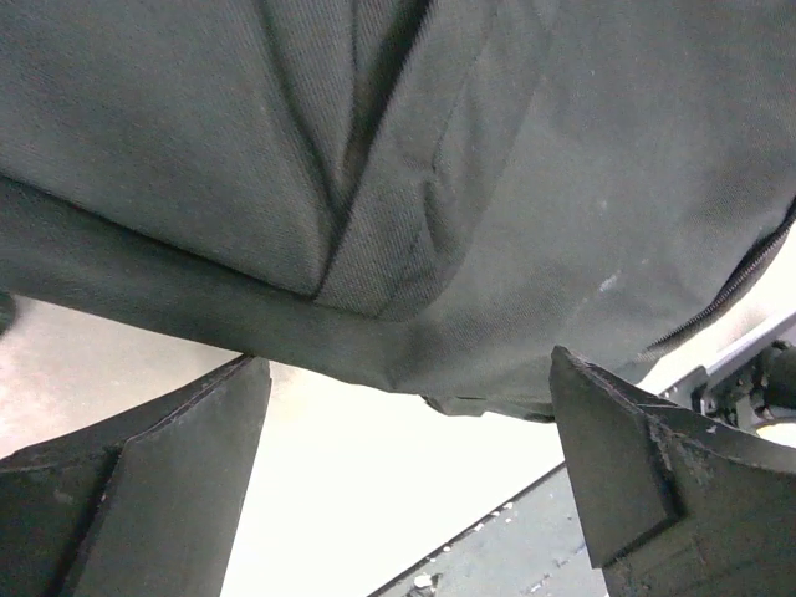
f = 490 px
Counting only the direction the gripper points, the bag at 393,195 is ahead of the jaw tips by 31 millimetres.
